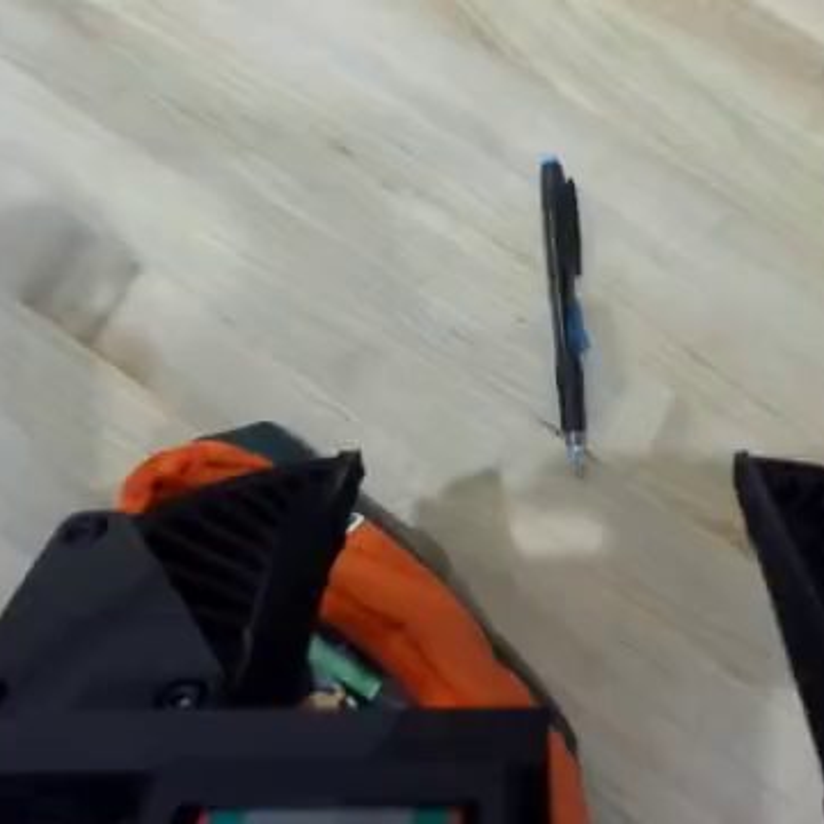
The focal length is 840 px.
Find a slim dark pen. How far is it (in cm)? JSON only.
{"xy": [557, 186], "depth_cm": 39.0}
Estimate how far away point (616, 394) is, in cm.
38.5
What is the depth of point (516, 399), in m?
0.386
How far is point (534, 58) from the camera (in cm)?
40.8
